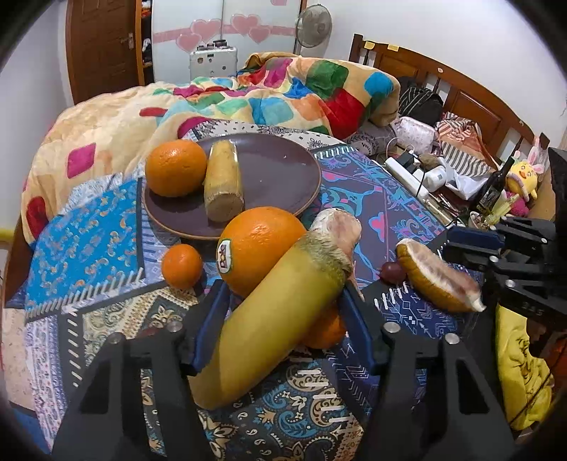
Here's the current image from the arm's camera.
- the dark brown round plate seen at <276, 170> distance from viewpoint (cm): 24.8
- closer one (the large sticker-labelled orange seen at <262, 248>, the spot at pixel <174, 119>): large sticker-labelled orange seen at <262, 248>
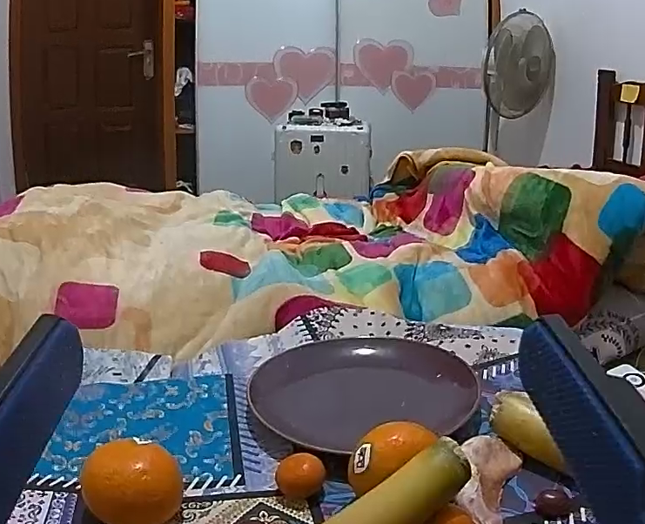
- the purple plate seen at <364, 393> distance from viewpoint (cm): 46.4
- closer one (the spot at pixel <151, 292>, the spot at pixel <63, 25>): spot at pixel <151, 292>
